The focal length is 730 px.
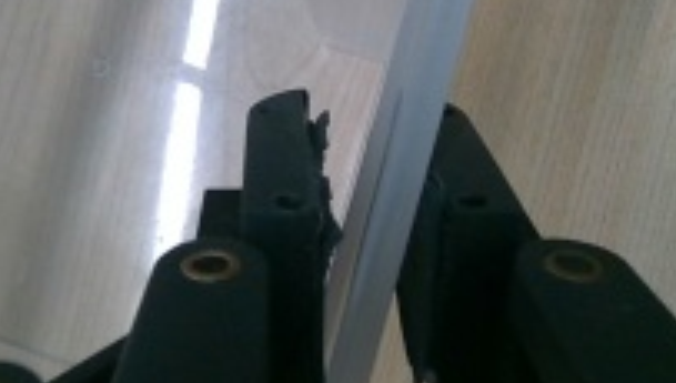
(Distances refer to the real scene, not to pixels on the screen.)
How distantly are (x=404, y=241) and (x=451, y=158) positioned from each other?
0.038 ft

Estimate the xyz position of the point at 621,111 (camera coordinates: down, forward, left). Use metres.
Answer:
(-0.019, 0.173, -0.066)

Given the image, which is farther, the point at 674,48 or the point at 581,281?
the point at 674,48

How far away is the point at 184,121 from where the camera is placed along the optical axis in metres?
0.177

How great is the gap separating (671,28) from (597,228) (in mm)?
50

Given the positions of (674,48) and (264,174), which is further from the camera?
(674,48)

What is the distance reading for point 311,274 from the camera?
8.0cm

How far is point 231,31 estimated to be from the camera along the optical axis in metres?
0.176

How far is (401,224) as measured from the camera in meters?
0.085

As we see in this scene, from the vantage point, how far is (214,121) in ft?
0.582

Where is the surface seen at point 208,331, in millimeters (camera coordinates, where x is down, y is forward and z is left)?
(12, 65, 12)

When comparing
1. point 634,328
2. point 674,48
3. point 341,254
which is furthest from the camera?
point 674,48

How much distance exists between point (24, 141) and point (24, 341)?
50 mm

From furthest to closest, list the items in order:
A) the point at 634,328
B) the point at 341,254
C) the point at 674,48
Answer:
the point at 674,48
the point at 341,254
the point at 634,328

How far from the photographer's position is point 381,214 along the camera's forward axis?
8.5 cm

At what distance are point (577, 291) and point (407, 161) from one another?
2.3 centimetres

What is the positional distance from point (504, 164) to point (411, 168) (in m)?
0.096

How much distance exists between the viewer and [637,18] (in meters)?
0.172

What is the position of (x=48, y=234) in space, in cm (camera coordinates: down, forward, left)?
(1.1, 17.9, 7.3)

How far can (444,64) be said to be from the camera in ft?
0.270

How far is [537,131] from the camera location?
0.174 meters

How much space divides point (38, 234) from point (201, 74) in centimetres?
5.8
